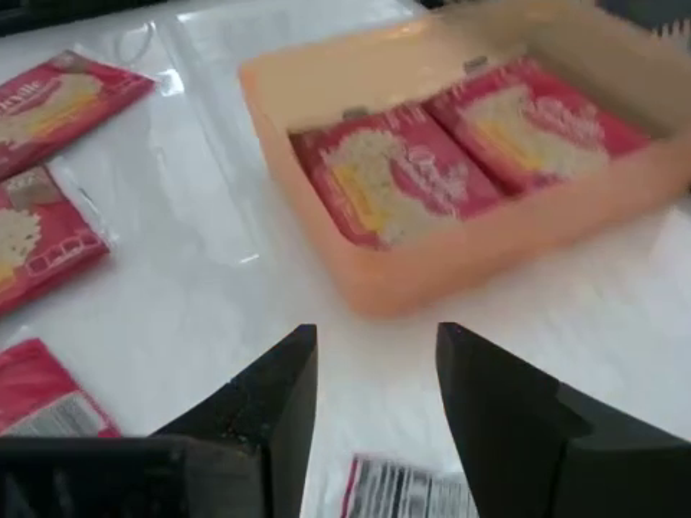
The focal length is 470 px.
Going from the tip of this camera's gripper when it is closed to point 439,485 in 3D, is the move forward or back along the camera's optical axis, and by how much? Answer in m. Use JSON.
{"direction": "forward", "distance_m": 0.076}

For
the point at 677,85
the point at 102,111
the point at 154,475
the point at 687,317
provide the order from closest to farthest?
1. the point at 154,475
2. the point at 687,317
3. the point at 677,85
4. the point at 102,111

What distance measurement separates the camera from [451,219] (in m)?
0.273

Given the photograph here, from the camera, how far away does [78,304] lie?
259 millimetres

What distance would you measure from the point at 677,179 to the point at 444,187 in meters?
0.131

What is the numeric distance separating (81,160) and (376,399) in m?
0.280

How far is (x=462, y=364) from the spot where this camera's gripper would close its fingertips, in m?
0.026

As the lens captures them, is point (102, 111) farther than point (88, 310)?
Yes

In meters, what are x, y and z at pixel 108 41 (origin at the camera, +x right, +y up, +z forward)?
(-0.240, 0.220, 0.459)

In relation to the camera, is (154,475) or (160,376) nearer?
(154,475)

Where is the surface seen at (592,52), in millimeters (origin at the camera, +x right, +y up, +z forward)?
(176, 147, 335)

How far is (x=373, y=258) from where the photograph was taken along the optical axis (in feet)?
0.649

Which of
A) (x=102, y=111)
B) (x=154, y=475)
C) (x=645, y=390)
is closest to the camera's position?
(x=154, y=475)

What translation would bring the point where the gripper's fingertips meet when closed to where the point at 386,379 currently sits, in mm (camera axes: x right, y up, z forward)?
(13, -40, 118)

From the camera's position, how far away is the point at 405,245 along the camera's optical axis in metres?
0.199

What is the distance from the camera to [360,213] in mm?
281

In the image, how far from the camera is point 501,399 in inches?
2.88

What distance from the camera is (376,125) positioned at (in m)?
0.333

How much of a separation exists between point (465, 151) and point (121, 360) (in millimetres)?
254

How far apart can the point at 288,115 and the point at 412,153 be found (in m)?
0.091

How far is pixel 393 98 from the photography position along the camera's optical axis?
0.358 m

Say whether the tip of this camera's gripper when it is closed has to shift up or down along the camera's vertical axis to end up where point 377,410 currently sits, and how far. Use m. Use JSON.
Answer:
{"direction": "down", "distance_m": 0.052}

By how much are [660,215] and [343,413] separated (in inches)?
9.17

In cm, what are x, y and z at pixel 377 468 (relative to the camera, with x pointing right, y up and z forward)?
(1.3, -8.7, 19.3)

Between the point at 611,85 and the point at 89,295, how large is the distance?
0.371 meters

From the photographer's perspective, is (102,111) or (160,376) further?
(102,111)

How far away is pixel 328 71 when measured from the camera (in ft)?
1.049
